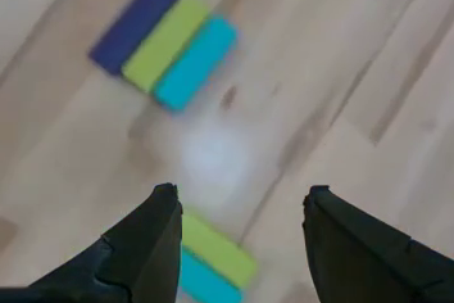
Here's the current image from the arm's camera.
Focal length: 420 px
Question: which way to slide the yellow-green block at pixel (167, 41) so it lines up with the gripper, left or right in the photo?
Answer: Right.

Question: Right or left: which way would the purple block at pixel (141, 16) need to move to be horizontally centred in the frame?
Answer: Right.

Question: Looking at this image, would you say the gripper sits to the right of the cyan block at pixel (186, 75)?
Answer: Yes.

